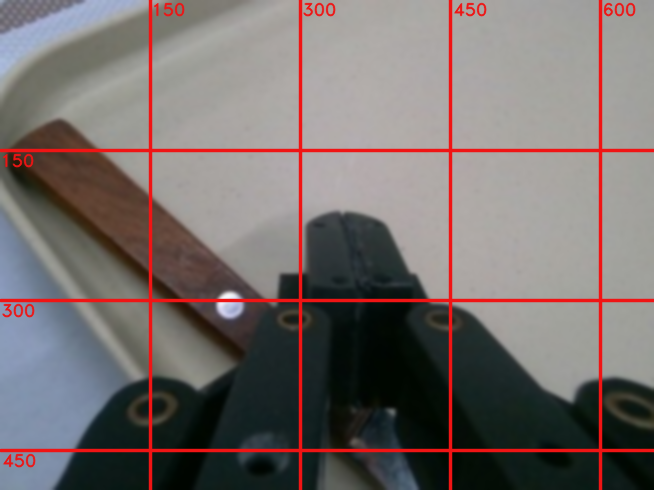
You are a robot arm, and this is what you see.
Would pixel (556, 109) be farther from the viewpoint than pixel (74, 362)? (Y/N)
Y
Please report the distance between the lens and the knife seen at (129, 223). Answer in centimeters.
The camera's distance to the knife seen at (129, 223) comes out to 9.4 cm.
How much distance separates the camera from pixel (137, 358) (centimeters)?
The estimated depth of pixel (137, 358) from the camera is 9.1 cm.
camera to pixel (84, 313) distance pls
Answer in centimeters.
Pixel (84, 313) has a depth from the camera of 8.4 cm.
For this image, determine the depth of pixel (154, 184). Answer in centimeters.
In this image, the depth of pixel (154, 184) is roughly 11.2 cm.
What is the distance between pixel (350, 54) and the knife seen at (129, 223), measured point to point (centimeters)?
Going straight from pixel (350, 54) to the knife seen at (129, 223) covers 9.3 cm.
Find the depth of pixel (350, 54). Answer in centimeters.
Measured from the camera, pixel (350, 54) is 14.6 cm away.
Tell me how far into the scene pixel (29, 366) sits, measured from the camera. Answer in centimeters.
The camera's distance to pixel (29, 366) comes out to 9.0 cm.
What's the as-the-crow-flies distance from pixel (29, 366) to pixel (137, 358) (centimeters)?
Measured point to point, pixel (29, 366) and pixel (137, 358) are 2.4 cm apart.
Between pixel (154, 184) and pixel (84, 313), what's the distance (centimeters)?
Measured point to point, pixel (154, 184) and pixel (84, 313) are 4.1 cm apart.
